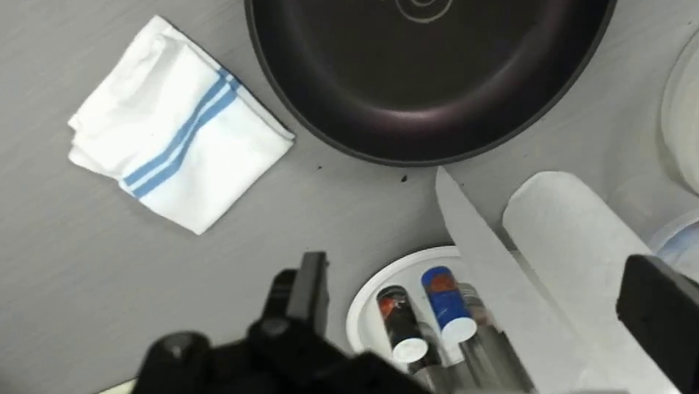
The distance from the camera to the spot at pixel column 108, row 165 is 50cm.
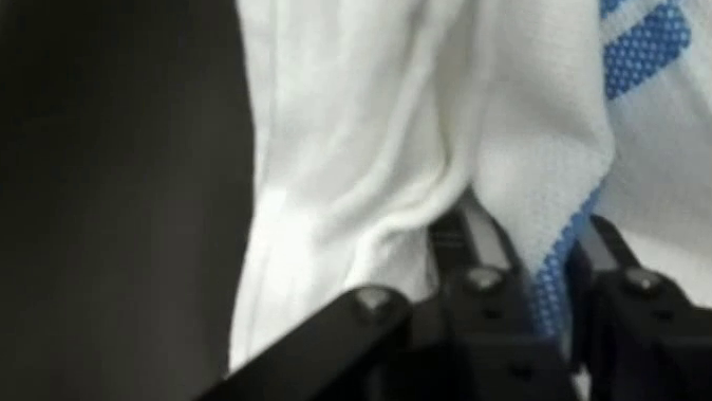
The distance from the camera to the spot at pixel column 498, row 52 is 14cm.
